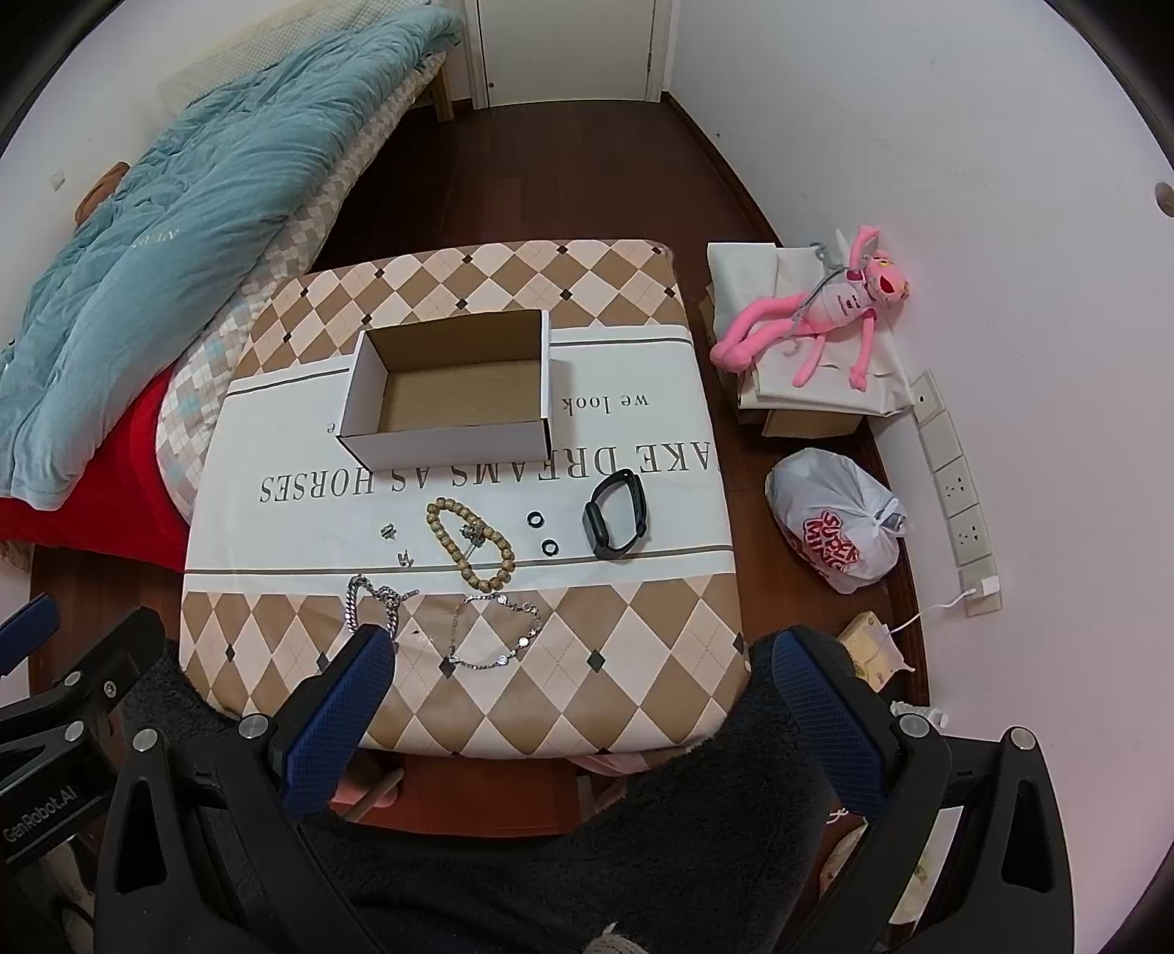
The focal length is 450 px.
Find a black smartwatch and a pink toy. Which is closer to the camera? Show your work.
Black smartwatch: at (593, 518), depth ≈ 35.5 cm
Pink toy: at (845, 296), depth ≈ 69.3 cm
Comparison: 35.5 < 69.3
Closer to the camera: black smartwatch
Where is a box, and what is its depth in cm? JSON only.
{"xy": [458, 389], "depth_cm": 43.0}
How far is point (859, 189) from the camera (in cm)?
65.4
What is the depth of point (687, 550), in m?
0.38
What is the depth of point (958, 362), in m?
0.54
